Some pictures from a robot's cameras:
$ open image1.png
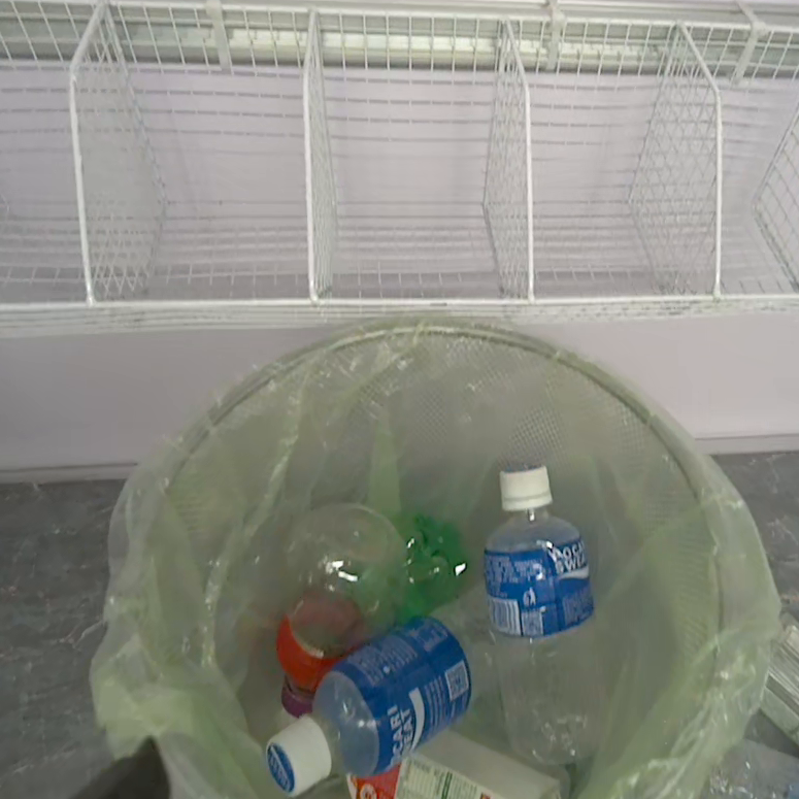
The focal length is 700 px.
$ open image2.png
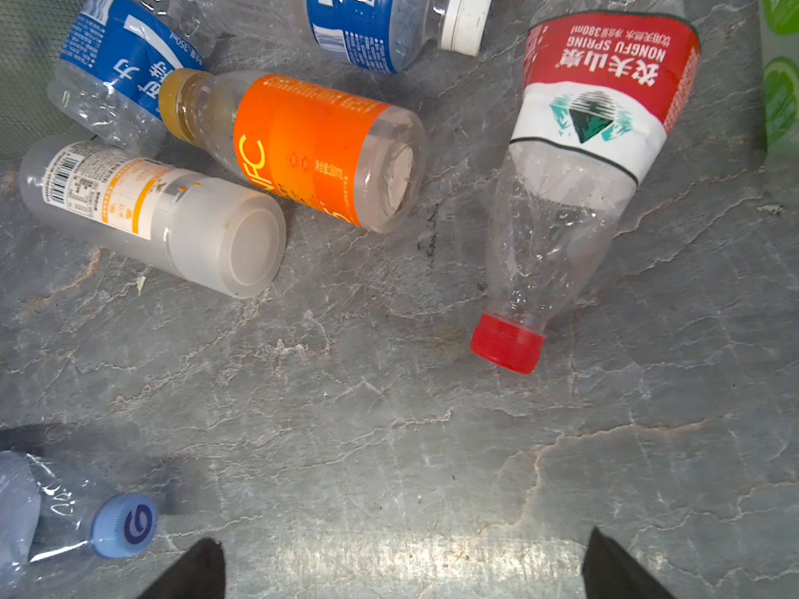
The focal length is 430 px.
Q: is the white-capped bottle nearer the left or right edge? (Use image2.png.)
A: left
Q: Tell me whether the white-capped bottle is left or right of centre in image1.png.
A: right
